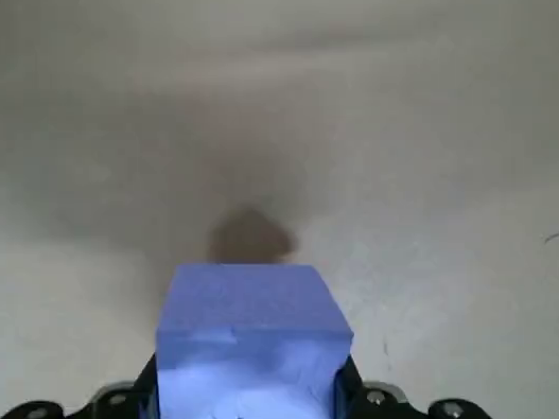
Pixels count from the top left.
the spot at <84, 54> depth estimate: 168 millimetres
depth excess of the spot at <159, 175> over the spot at <252, 364>: 57 millimetres
depth reading for the spot at <31, 303>: 187 millimetres
z offset the spot at <241, 38> from the spot at <280, 325>: 46 millimetres
